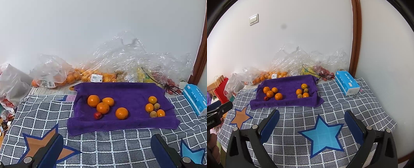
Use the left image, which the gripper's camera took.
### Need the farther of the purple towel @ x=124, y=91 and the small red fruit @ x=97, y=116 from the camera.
purple towel

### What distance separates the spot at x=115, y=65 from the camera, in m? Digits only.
0.559

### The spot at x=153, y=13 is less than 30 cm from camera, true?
No.

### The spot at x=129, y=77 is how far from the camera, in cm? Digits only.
53.6

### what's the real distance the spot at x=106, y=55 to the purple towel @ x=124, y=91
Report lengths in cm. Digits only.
18.4

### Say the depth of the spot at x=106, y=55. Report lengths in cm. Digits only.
53.8

